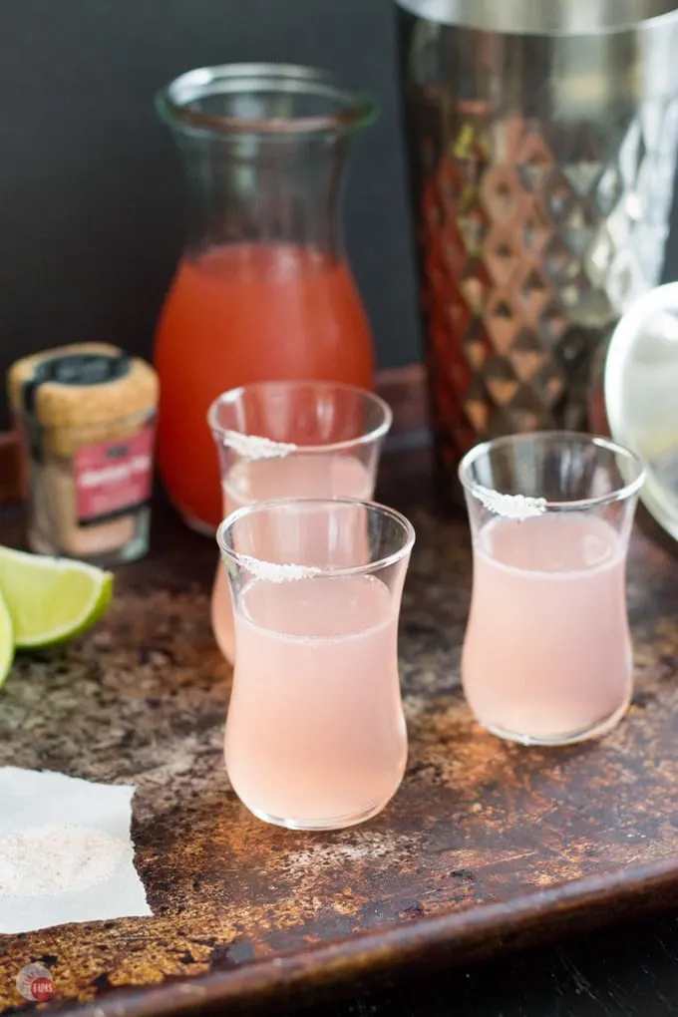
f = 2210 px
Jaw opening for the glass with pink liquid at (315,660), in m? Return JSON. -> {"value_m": 0.040}
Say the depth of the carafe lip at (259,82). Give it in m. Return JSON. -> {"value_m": 0.697}
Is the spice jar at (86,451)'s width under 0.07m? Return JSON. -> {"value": true}
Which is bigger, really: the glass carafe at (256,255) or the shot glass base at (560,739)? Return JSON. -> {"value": "glass carafe"}
